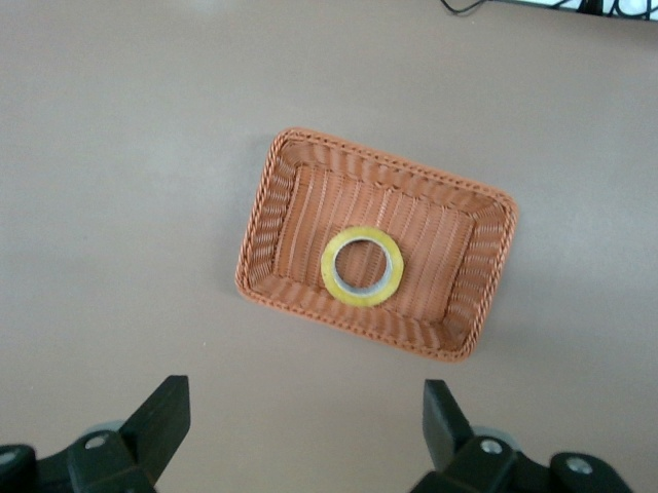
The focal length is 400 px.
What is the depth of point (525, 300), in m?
0.602
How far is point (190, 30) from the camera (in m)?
0.594
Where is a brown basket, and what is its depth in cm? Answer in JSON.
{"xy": [325, 184], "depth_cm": 59.8}
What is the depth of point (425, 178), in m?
0.544
